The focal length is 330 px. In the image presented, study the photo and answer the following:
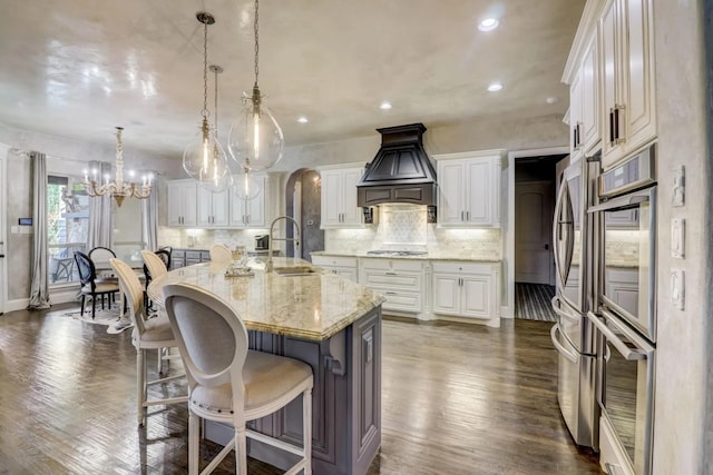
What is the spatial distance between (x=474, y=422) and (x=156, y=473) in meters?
1.99

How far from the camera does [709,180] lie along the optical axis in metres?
0.88

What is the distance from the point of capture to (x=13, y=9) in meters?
2.47

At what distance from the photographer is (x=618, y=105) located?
1.54 m

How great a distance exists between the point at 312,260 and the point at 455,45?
3.93 m

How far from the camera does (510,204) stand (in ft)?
16.4

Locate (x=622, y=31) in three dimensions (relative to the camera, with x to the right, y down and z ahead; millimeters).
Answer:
(1200, -931, 1511)

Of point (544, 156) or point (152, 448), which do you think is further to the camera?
point (544, 156)

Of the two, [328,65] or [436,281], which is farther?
[436,281]

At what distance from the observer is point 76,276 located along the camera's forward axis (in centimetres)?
632

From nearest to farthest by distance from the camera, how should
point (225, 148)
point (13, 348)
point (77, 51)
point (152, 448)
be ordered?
point (152, 448) → point (77, 51) → point (13, 348) → point (225, 148)

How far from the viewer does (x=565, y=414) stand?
7.43ft

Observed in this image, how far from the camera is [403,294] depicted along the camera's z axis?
16.4 feet

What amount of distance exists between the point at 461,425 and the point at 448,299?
2581 mm

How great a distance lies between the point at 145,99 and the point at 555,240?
4765 mm

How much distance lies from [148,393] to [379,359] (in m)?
2.10

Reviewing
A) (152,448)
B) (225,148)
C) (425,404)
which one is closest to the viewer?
(152,448)

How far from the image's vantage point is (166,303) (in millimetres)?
1290

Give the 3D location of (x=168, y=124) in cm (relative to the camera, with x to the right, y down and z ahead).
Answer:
(-290, -175, 516)

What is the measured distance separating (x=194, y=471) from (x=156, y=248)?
22.1 ft

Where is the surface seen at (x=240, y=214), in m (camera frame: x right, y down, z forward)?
(-2.38, -0.48, 6.83)

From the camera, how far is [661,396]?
1144 millimetres
